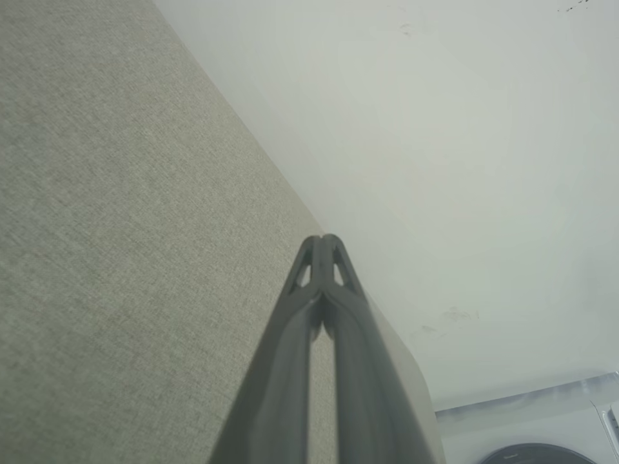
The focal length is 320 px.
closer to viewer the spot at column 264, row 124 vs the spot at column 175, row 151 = spot at column 175, row 151
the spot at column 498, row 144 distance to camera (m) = 0.570
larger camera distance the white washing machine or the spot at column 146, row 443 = white washing machine
